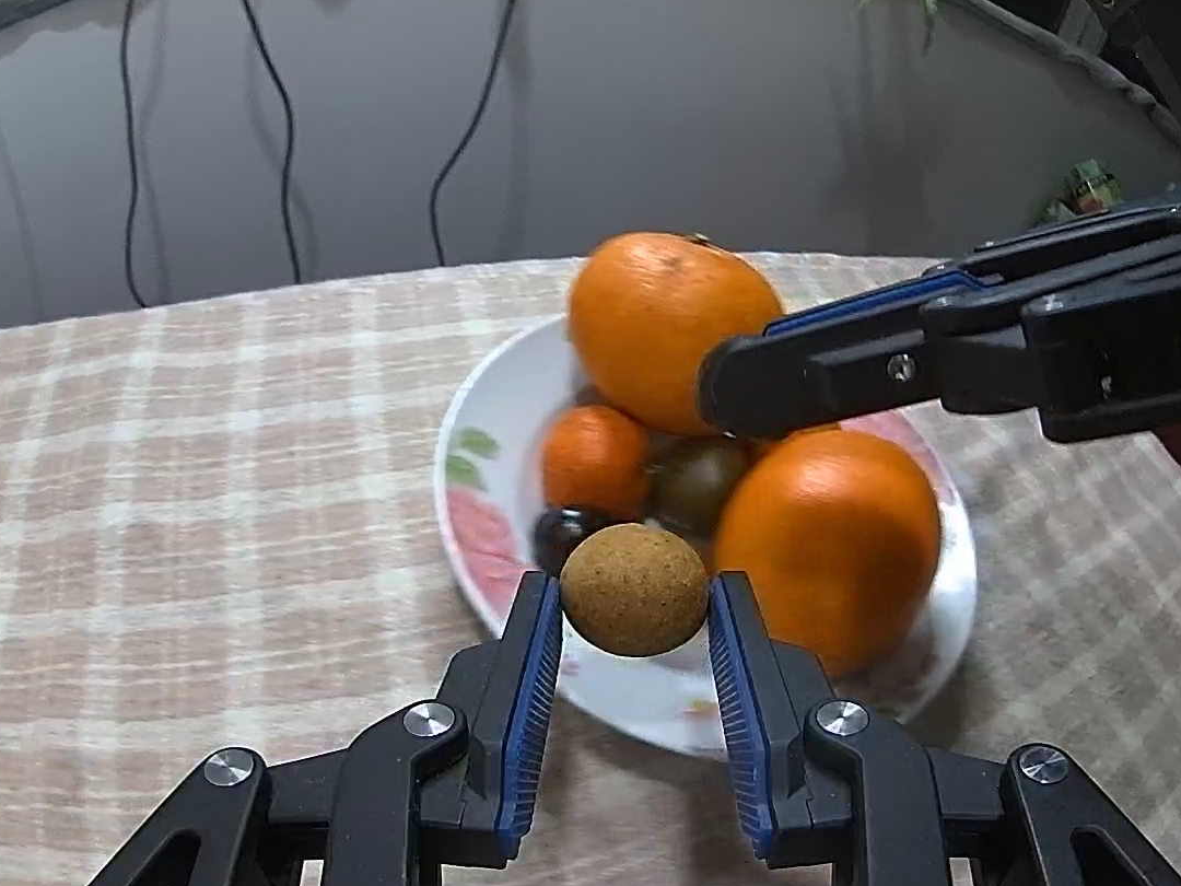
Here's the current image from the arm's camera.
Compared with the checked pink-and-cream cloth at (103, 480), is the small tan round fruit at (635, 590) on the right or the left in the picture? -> Right.
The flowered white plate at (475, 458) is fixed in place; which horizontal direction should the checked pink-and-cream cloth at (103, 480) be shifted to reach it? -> Right.
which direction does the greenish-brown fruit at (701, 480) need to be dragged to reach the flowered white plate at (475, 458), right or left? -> Left.
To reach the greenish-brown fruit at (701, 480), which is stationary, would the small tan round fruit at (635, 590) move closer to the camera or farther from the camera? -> Farther.
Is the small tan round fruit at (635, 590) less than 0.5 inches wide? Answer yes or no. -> No.
